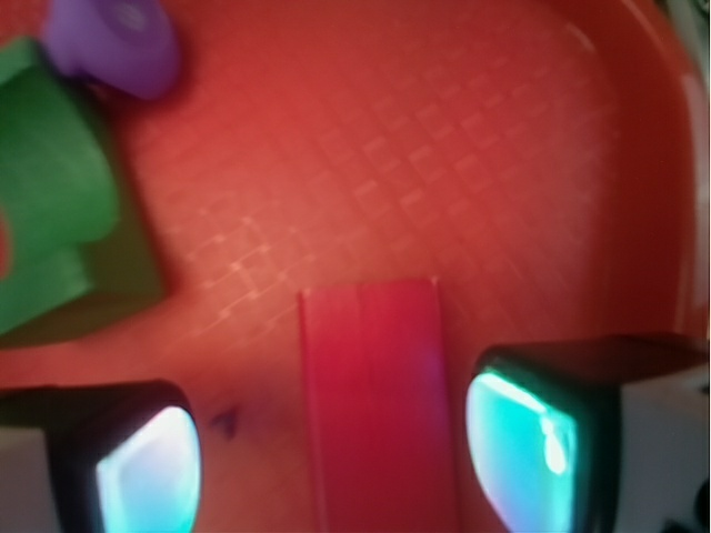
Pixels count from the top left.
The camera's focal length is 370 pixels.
Question: What is the depth value of the spot at (282, 144)?
Answer: 93 millimeters

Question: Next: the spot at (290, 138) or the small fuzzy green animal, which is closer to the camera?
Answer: not in frame

Question: From the camera, how far is the spot at (219, 73)?
Answer: 96 millimeters

